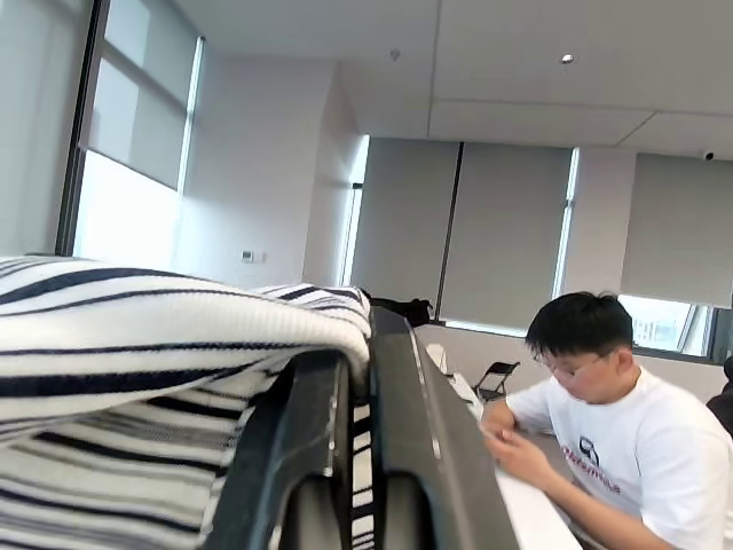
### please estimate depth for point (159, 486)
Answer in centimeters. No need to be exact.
roughly 9 cm

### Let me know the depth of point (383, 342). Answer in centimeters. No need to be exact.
roughly 7 cm

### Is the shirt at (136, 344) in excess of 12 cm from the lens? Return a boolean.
false

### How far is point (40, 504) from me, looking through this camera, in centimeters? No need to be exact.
roughly 8 cm

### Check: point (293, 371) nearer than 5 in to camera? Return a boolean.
true

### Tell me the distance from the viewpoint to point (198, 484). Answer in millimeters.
roughly 86 mm

